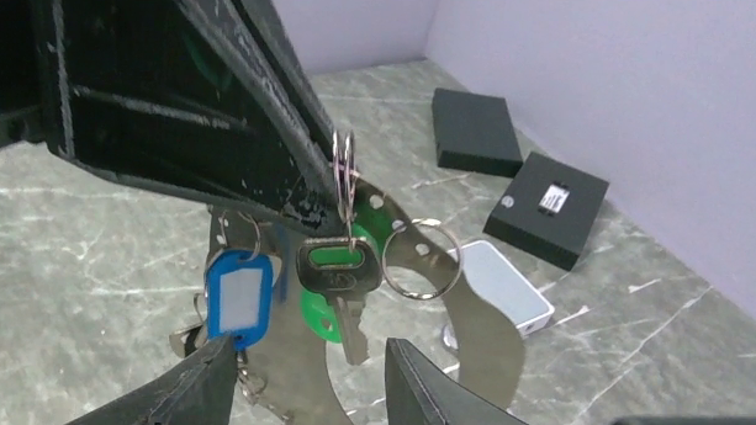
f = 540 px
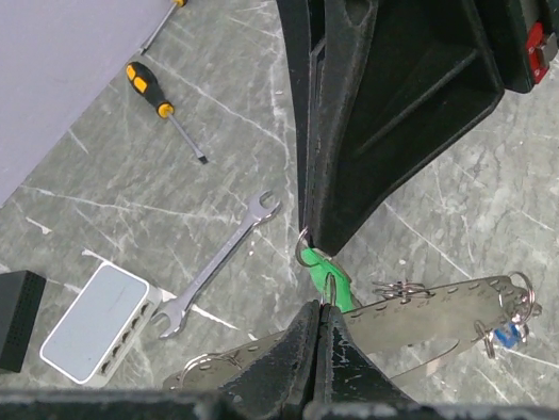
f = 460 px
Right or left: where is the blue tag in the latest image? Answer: Right.
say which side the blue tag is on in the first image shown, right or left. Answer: Left.
